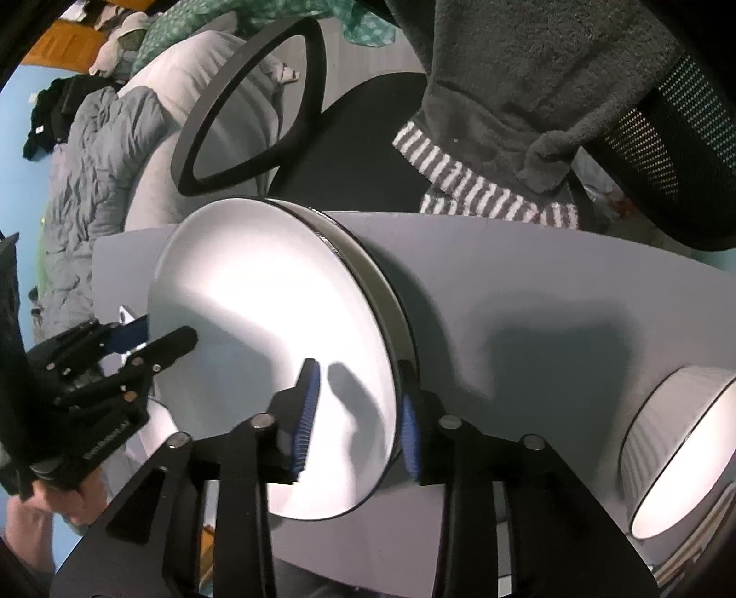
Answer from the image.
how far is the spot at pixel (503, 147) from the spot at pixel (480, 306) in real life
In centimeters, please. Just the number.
24.6
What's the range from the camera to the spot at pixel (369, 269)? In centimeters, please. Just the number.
11.2
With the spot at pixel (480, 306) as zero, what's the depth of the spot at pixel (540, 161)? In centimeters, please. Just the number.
10.6
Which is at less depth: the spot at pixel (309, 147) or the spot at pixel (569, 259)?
spot at pixel (569, 259)
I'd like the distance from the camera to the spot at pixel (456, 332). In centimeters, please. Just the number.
13.0
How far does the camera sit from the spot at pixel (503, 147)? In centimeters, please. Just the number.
26.0
